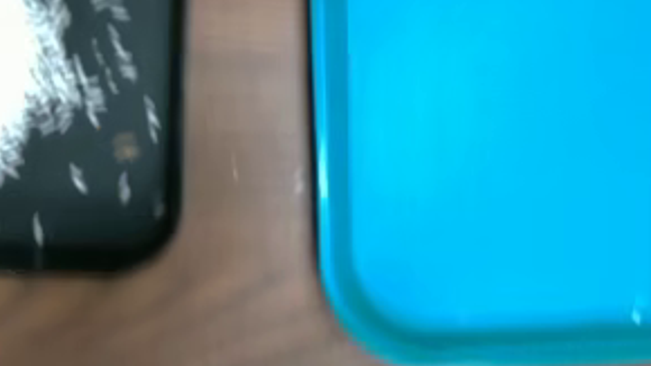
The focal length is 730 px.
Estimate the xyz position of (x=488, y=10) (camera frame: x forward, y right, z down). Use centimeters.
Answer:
(30.9, 7.0, -7.4)

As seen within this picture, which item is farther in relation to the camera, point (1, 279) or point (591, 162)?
point (591, 162)

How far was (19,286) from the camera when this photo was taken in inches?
11.42

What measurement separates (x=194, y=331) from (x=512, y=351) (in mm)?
130

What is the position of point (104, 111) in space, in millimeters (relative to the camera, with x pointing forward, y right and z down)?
(291, -87, -28)

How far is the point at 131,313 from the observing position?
295 mm

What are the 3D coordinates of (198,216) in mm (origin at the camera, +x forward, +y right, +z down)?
(298, -51, 14)

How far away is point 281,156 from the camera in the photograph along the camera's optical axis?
0.989 feet

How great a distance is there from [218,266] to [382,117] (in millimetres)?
91

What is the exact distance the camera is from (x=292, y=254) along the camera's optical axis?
11.90 inches

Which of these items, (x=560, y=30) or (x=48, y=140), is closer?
(x=48, y=140)

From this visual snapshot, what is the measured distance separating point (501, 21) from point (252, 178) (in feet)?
0.41

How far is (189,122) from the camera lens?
11.70 inches

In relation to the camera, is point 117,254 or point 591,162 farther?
point 591,162

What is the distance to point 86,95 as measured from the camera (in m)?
0.29

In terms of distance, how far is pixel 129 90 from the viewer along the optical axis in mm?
292

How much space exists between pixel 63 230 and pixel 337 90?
0.12 metres

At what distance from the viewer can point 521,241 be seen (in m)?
0.31

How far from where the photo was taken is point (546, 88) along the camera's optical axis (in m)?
0.31

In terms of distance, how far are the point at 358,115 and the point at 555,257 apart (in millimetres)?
105

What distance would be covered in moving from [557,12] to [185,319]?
20.4 cm
